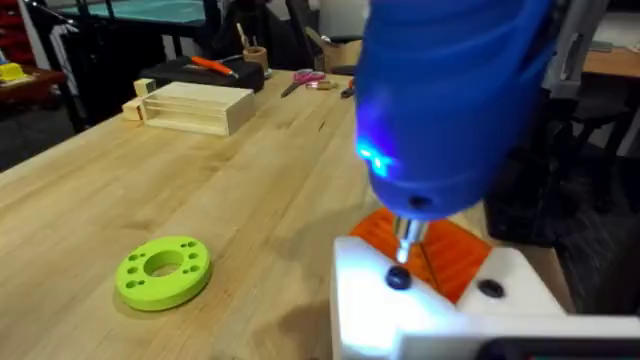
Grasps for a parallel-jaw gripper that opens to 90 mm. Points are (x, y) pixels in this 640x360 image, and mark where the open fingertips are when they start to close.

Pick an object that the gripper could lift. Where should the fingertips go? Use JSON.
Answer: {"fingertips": [[128, 324], [166, 273]]}

